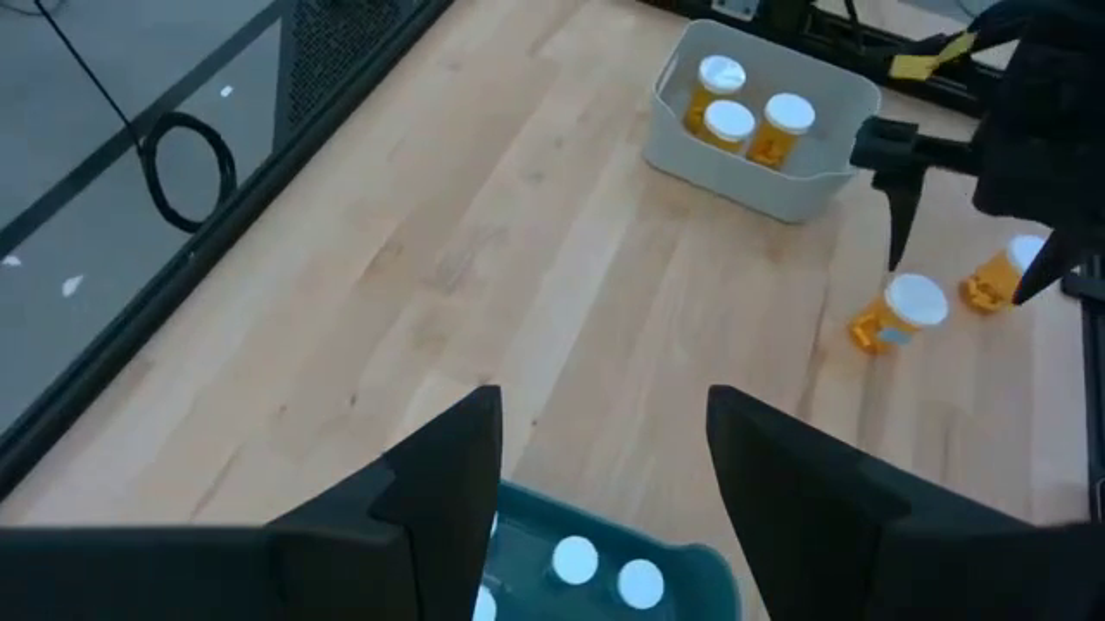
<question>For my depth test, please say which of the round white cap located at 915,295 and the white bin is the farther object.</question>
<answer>the white bin</answer>
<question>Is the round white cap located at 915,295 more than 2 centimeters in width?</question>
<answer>yes</answer>
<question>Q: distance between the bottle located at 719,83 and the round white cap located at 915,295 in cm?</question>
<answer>~25.5 centimeters</answer>
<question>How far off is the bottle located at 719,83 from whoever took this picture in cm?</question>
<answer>~52.2 centimeters</answer>
